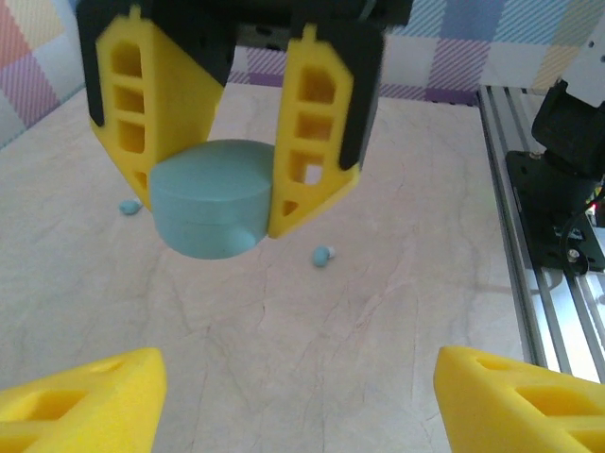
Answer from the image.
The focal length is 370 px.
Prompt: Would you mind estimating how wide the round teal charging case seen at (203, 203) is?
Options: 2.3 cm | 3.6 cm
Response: 3.6 cm

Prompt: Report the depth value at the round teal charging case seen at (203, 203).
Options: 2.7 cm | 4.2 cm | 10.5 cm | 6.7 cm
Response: 10.5 cm

